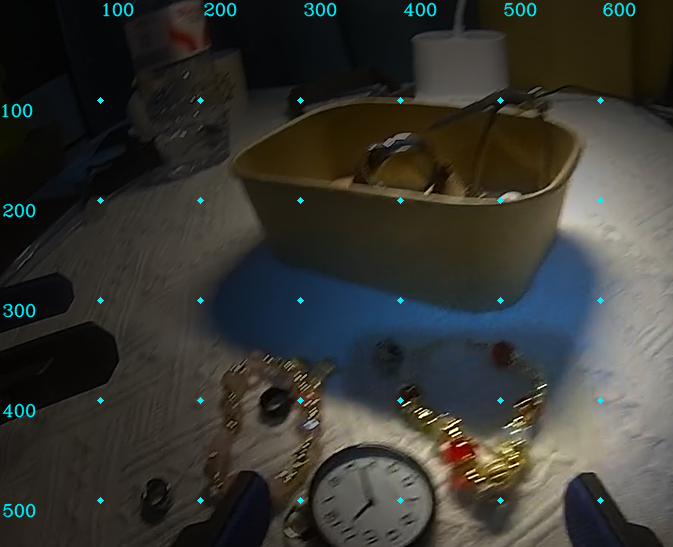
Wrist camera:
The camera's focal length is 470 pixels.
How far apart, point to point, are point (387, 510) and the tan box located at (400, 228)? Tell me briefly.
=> Just about 10.3cm.
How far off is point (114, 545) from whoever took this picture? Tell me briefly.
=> About 13.3cm from the camera.
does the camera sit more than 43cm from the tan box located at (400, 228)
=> No.
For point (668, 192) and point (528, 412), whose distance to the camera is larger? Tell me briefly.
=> Point (668, 192), I'd say.
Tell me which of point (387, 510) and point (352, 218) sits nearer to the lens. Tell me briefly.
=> point (387, 510)
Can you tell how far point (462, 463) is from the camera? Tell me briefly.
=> 12.8cm.
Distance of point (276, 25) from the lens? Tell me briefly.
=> Maybe 55.1cm.
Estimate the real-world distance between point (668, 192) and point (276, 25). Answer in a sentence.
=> I'd say 50.6cm.
